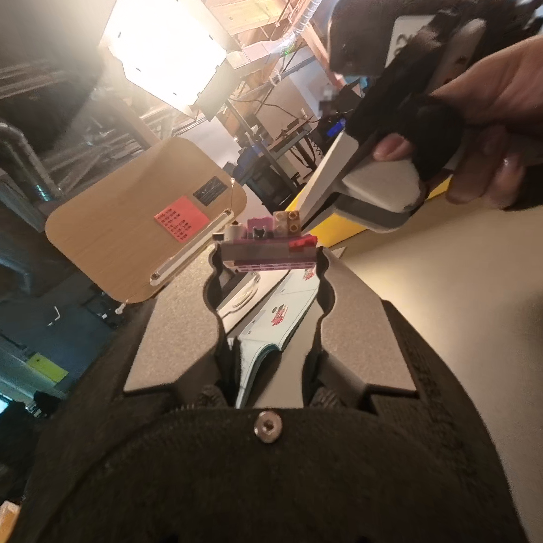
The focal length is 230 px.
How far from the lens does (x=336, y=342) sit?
74mm

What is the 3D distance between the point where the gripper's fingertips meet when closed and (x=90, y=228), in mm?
441

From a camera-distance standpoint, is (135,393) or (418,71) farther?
(418,71)

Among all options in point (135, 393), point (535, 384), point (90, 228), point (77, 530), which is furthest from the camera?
point (90, 228)

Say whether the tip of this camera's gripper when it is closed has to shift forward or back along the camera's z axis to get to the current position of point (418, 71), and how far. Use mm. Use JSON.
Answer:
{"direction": "back", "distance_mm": 34}

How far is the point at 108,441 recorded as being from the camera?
0.051m

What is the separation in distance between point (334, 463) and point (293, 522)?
12mm

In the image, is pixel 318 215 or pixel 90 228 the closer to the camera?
pixel 318 215

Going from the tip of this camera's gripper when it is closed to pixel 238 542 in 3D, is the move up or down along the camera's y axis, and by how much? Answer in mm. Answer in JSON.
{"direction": "down", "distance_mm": 58}

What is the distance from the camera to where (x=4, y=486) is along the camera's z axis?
101.46 inches

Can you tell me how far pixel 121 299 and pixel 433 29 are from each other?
491 mm

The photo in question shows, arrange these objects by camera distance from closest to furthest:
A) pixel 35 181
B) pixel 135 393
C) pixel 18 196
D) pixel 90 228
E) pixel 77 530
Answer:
pixel 77 530 → pixel 135 393 → pixel 90 228 → pixel 18 196 → pixel 35 181

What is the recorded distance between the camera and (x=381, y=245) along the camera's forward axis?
300mm

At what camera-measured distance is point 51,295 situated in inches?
184.79

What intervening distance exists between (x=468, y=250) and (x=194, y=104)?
945 millimetres

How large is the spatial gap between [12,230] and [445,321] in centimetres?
504.5

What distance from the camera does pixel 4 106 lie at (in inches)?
89.57

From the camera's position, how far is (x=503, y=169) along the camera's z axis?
0.126 metres

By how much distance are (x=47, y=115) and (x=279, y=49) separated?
4.448 m

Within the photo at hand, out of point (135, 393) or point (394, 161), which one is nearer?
point (135, 393)

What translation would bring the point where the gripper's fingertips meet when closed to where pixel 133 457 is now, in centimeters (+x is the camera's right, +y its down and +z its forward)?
(-2.8, 5.2, -10.7)

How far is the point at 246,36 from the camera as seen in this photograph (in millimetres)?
4599

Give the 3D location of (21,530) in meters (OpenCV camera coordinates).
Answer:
(-0.044, 0.046, 0.040)

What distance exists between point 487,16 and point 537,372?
0.647 ft

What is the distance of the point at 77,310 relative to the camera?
4854 mm

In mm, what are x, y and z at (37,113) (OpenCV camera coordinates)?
(-2568, -1734, 2497)

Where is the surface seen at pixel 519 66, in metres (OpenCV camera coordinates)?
(0.115, -0.095, 0.106)
